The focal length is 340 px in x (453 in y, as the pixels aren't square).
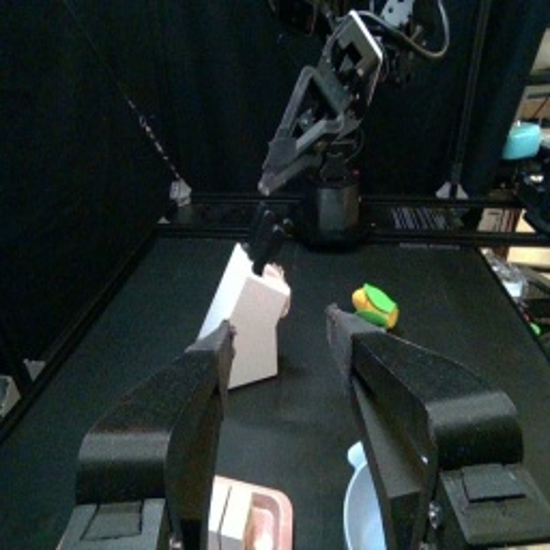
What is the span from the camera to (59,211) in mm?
726

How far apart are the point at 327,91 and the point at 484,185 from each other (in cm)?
79.2

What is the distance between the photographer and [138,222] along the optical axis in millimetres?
923

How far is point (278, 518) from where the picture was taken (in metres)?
0.34

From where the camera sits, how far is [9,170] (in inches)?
25.18

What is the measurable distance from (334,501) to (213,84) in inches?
35.14

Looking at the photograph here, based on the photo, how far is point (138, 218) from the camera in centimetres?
92.3

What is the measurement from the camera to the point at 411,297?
62.9 cm

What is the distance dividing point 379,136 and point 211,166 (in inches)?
20.05

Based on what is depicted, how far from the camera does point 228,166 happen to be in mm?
1053

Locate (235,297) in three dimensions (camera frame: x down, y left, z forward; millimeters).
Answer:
(20, 54, 448)

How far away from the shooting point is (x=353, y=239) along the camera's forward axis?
0.76 m

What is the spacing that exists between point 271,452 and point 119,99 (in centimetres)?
76.1

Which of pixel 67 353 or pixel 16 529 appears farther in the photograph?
pixel 67 353

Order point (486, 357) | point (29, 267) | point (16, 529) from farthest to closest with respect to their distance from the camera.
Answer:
point (29, 267) > point (486, 357) > point (16, 529)

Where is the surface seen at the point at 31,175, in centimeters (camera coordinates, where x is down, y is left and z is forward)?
(-15.5, 49.2, 67.0)

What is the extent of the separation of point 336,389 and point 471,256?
1.422 ft

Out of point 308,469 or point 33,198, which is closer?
point 308,469

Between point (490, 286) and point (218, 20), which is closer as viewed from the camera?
point (490, 286)

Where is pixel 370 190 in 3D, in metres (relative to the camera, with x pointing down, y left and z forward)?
(-0.198, -0.285, 1.015)

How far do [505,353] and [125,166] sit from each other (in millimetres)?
881

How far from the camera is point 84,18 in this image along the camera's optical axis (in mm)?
742

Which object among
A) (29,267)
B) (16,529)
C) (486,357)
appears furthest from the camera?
(29,267)
